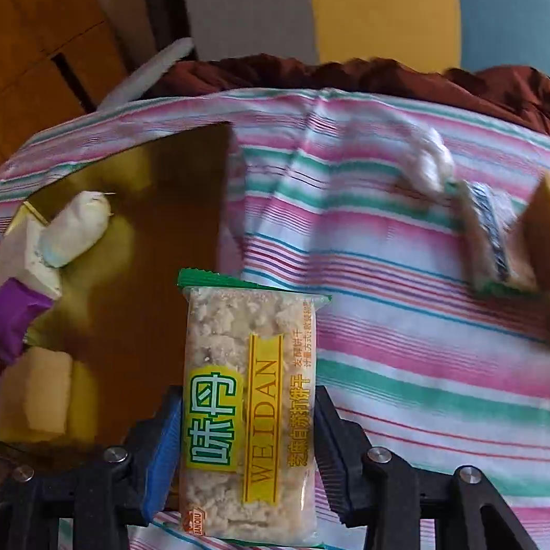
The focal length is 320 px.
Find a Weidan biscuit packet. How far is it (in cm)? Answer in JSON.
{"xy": [249, 407], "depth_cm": 10.2}
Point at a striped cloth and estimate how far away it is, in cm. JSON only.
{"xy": [435, 413], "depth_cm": 16.7}
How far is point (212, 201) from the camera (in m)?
0.29
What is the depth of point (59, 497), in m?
0.06
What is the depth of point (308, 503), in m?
0.09
